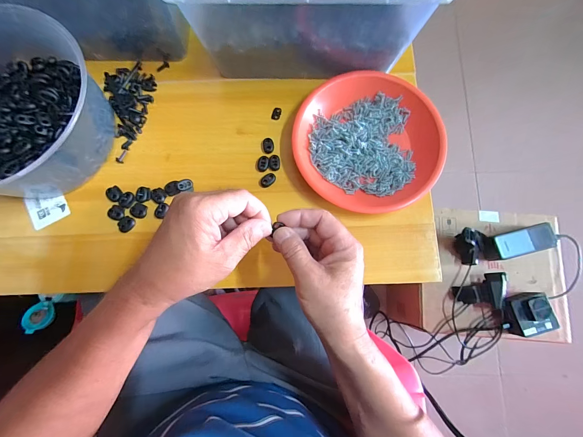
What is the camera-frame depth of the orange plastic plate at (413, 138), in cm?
38.0
